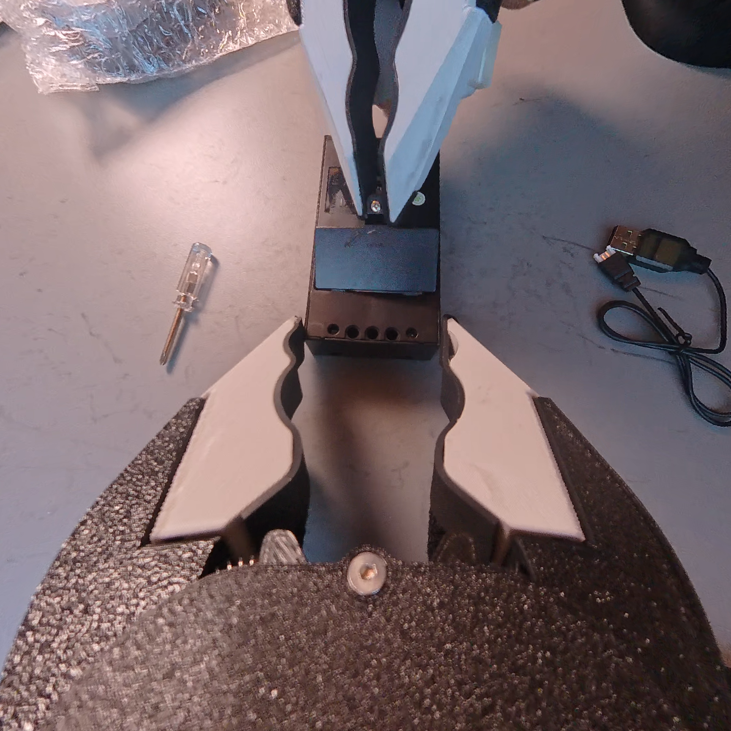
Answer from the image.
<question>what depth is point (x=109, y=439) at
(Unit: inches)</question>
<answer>6.0 inches</answer>
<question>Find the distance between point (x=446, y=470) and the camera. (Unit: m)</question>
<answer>0.073 meters</answer>
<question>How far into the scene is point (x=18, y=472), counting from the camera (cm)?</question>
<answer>15.0 centimeters</answer>
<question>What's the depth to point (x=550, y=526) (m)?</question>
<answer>0.062 meters</answer>
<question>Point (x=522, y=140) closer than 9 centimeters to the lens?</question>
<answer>no</answer>
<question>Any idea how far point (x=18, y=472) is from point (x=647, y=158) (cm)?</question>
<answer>35.2 centimeters</answer>
